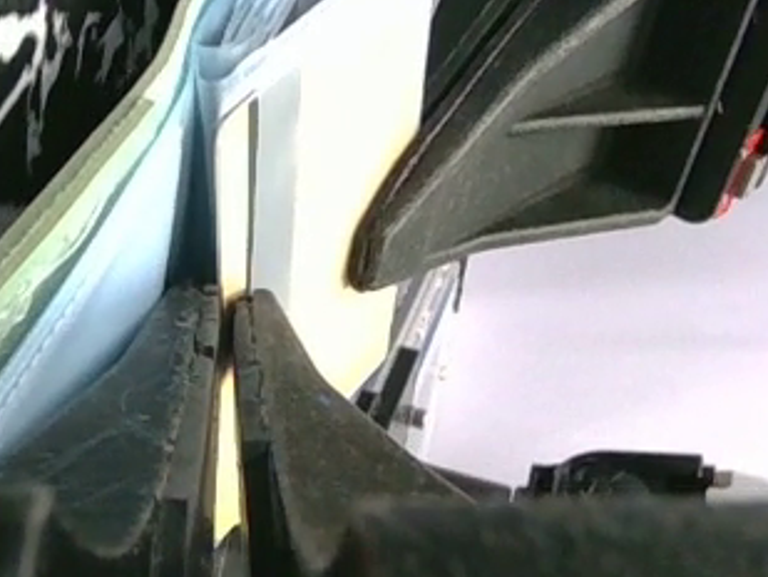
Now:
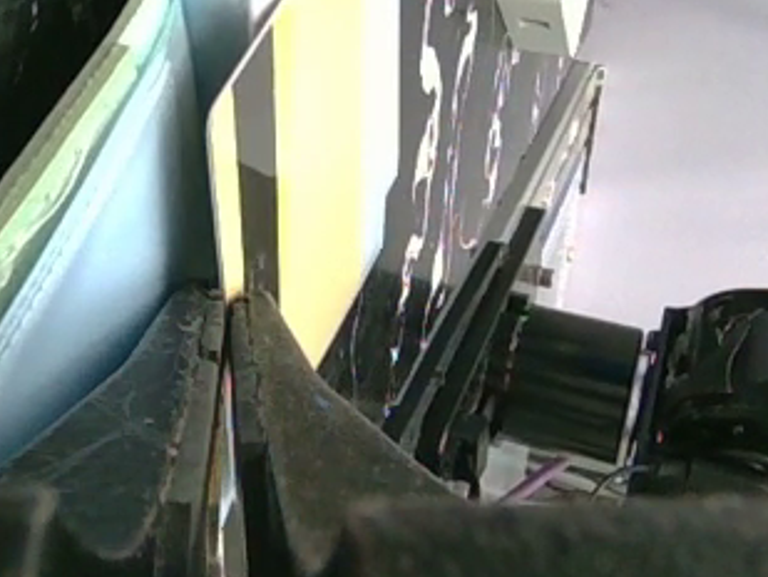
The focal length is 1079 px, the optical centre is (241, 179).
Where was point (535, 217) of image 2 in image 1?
[409, 357]
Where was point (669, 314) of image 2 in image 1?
[536, 471]
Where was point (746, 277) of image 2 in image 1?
[609, 399]
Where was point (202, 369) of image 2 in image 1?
on the gripper
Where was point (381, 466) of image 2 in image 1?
on the gripper
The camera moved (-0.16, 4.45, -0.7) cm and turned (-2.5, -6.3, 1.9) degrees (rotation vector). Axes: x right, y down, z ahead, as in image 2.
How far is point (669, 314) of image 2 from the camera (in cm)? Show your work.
In image 1: (536, 471)
Lens distortion: small
With the camera's turn undone = (536, 471) rotated by (2.5, 6.3, -1.9) degrees = (673, 419)
Shift in y = 419 − 314 = 105 px
Pixels from centre = 419 − 179 = 240 px
Depth = (focal length × move down − pixels from centre × move ahead) ÷ shift = (1079 × 4.45 − 240 × (-0.7)) ÷ 105 = (4801.55 − (-168)) ÷ 105 = 4969.55 ÷ 105 = 47.3 cm
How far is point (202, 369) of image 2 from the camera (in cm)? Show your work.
In image 1: it moves with the camera, so can't triangulate
Depth ≈ 11.1 cm
